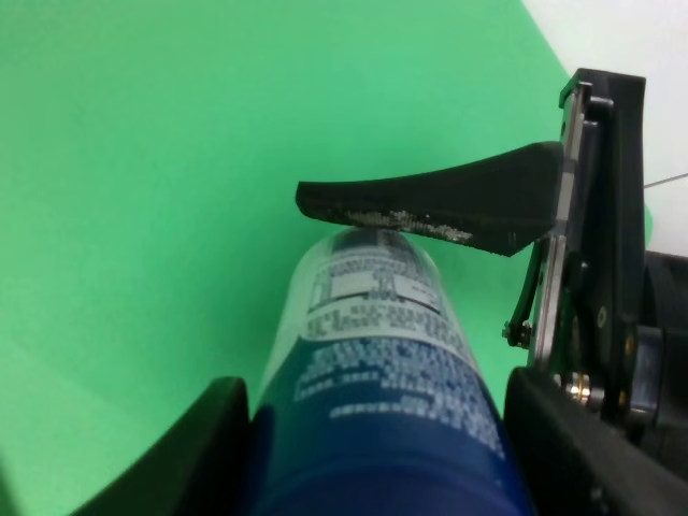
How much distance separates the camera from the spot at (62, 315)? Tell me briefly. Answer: The distance between the lens and the spot at (62, 315) is 0.332m.
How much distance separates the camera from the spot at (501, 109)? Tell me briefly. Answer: The distance between the lens and the spot at (501, 109) is 0.514m.
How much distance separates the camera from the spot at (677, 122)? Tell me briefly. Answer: The distance between the lens and the spot at (677, 122) is 0.500m.
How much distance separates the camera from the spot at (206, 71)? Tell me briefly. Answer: The distance between the lens and the spot at (206, 71) is 0.390m.
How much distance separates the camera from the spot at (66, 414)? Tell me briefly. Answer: The distance between the lens and the spot at (66, 414) is 0.326m.
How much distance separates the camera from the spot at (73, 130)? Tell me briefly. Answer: The distance between the lens and the spot at (73, 130) is 0.347m.
